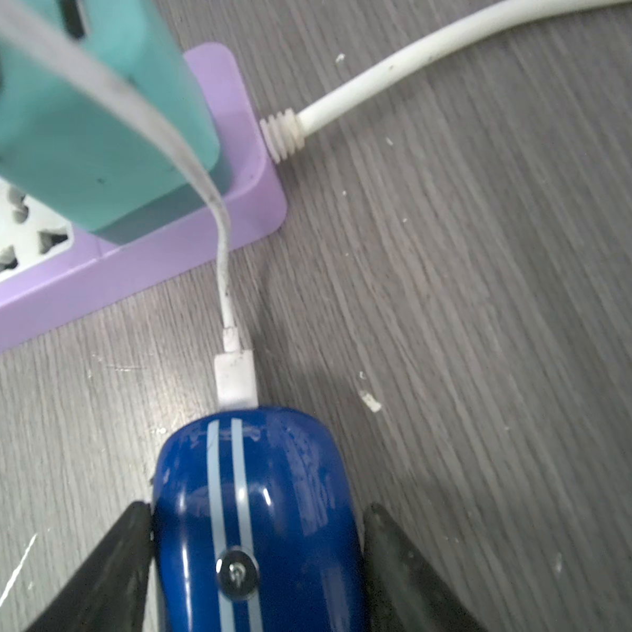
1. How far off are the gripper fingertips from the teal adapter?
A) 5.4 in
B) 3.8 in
B
